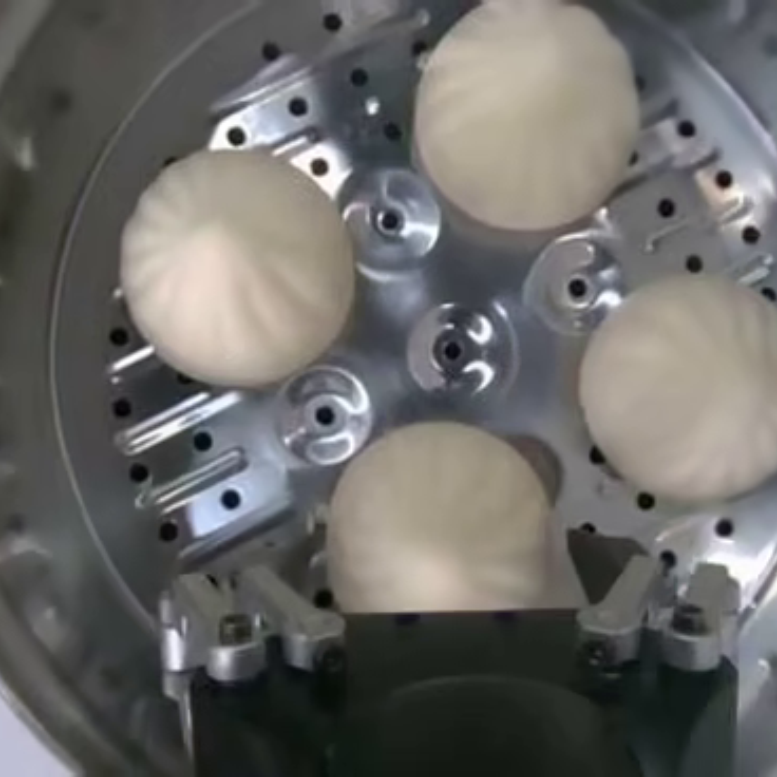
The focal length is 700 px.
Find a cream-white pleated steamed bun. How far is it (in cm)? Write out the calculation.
Position in the image: (235, 245)
Endpoints: (121, 268), (353, 268)
Span in pixels = 353 - 121 = 232 px
Real span ≈ 7.0 cm
Distance = focal length · real span / span in pixels = 700 · 7.0 / 232 = 21.1 cm
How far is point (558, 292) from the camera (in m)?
0.249
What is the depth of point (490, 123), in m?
0.203
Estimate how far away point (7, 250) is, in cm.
21.2
